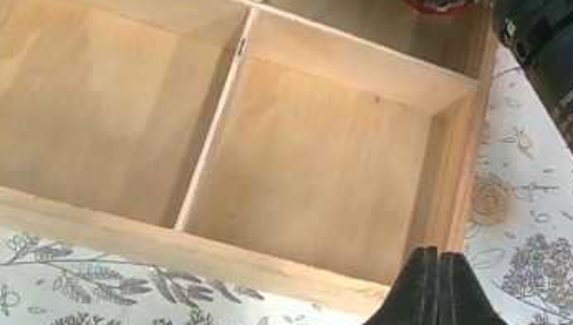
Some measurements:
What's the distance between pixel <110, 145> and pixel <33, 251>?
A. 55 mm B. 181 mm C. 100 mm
A
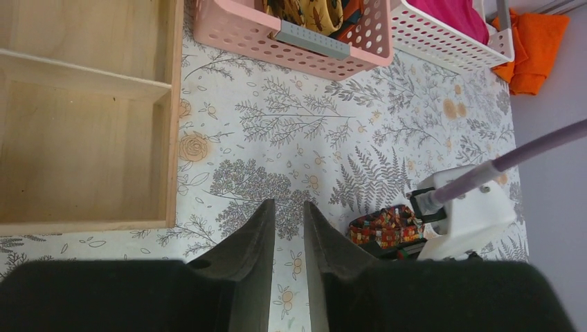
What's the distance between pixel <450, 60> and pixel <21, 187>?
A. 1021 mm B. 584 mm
B
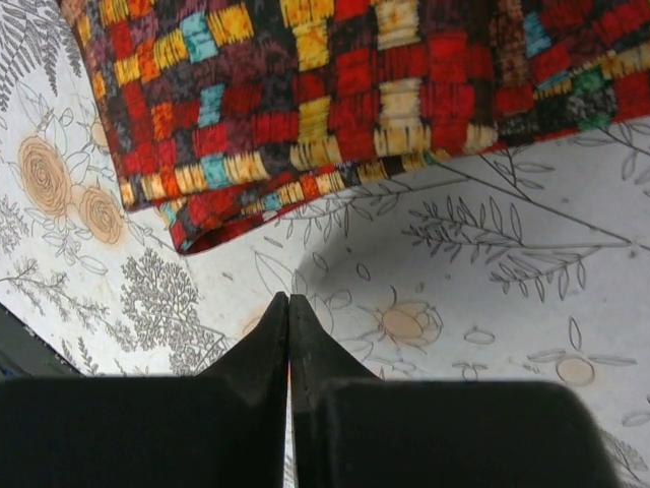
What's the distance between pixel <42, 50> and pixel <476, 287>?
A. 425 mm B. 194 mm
B
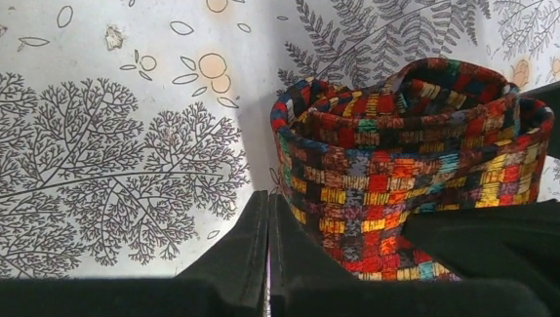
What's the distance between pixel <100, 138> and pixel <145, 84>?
24 mm
